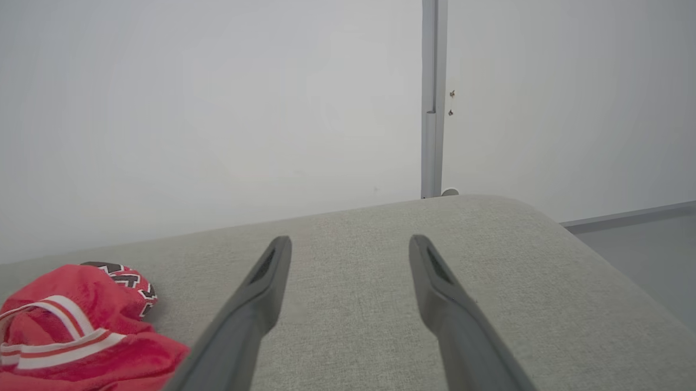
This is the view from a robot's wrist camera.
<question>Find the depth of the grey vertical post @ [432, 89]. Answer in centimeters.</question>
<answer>I'd estimate 64.0 centimeters.</answer>
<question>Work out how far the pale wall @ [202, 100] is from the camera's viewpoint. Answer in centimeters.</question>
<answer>Estimated at 52.8 centimeters.</answer>
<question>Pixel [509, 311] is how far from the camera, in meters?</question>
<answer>It's about 0.272 meters away.</answer>
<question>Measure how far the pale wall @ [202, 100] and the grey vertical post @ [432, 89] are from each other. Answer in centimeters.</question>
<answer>About 46.7 centimeters.</answer>
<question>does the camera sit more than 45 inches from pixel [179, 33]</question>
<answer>no</answer>
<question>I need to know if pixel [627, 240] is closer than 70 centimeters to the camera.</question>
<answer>no</answer>
